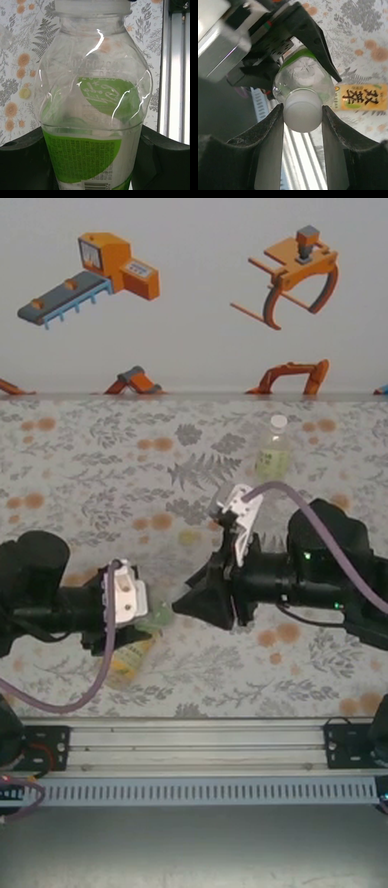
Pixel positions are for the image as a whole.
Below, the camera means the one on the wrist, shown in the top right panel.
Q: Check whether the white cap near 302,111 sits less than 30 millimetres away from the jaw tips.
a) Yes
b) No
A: a
